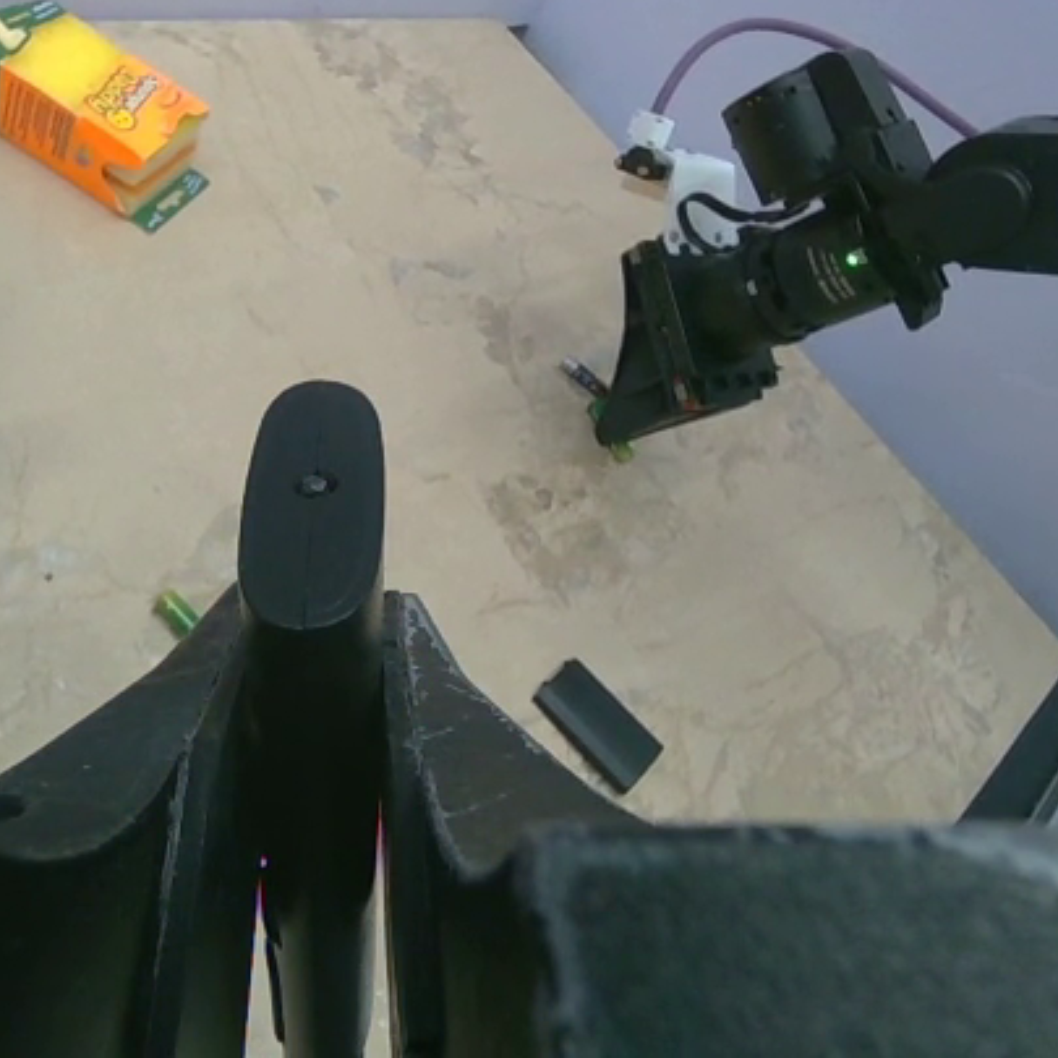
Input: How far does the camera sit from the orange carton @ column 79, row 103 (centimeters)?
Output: 54.1 cm
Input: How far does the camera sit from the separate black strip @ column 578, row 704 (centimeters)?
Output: 49.8 cm
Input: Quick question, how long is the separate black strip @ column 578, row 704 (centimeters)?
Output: 6.0 cm
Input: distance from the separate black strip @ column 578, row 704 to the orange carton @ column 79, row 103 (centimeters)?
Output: 40.4 cm
